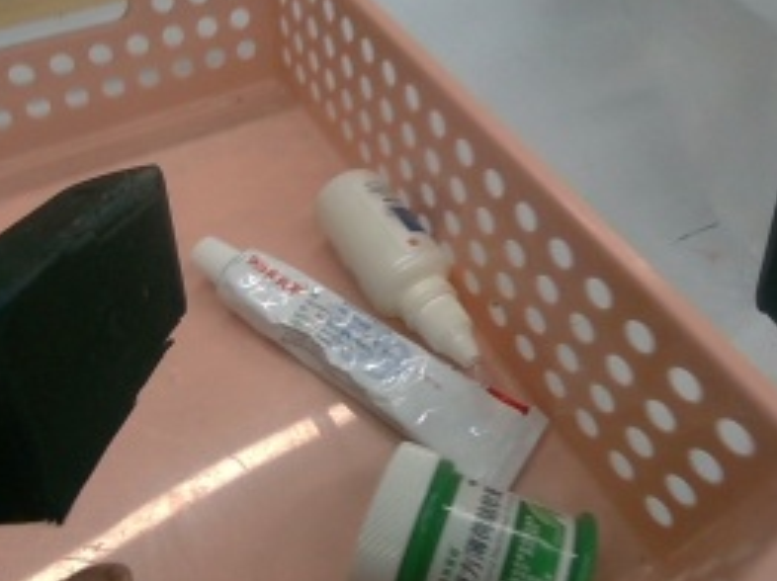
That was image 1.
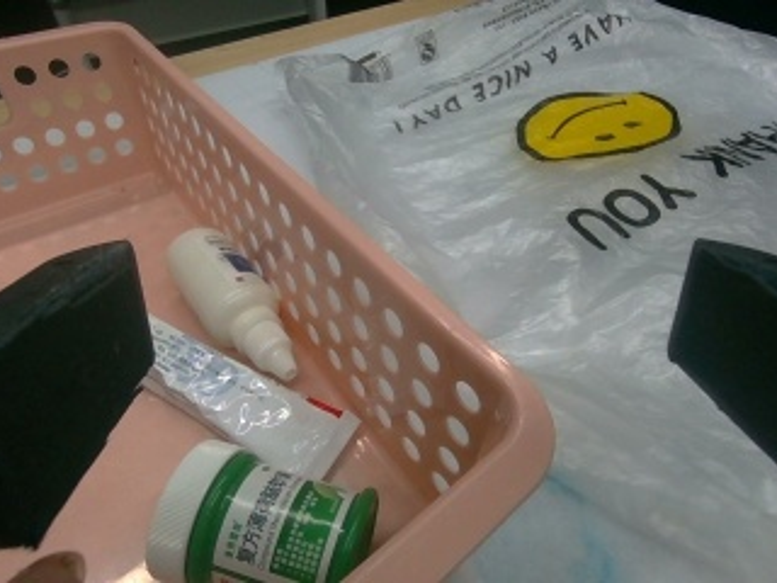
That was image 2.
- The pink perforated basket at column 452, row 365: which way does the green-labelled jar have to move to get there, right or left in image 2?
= right
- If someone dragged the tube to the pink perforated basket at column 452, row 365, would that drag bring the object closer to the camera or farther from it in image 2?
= closer
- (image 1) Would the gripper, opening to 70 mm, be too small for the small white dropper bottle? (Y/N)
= N
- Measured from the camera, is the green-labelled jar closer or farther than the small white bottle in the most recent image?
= closer
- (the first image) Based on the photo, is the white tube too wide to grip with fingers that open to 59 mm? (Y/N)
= N
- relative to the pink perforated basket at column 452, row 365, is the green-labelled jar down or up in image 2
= down
